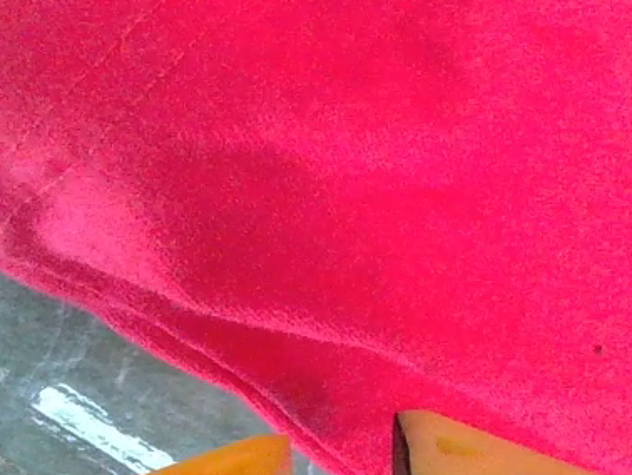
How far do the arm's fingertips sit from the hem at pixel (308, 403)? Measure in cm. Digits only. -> 2.1
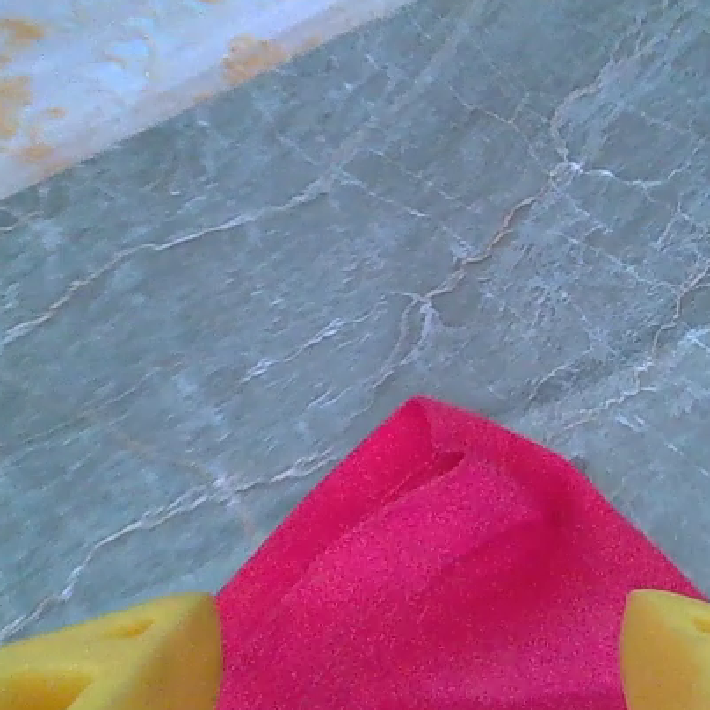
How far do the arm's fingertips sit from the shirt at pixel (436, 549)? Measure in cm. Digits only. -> 5.4
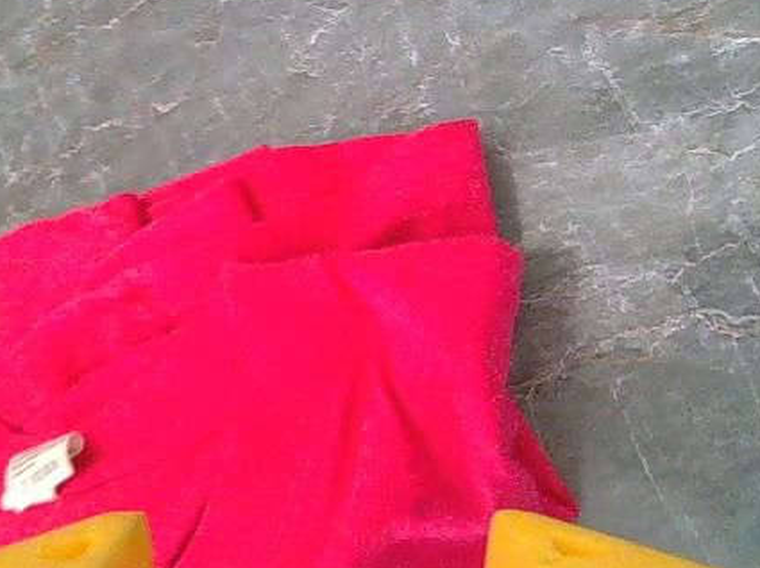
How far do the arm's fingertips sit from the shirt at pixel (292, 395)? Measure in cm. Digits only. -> 7.3
